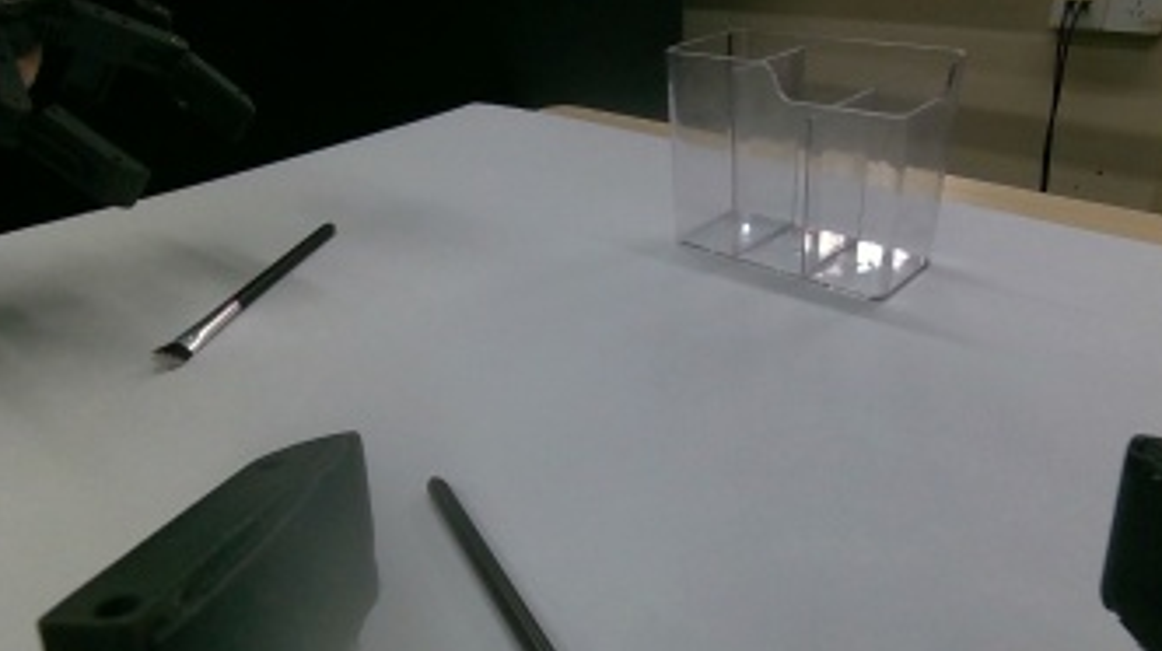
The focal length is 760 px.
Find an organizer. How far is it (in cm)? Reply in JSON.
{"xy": [810, 120], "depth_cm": 33.0}
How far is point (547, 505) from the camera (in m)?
0.253
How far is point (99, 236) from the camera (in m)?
0.477
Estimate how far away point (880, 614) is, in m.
0.210
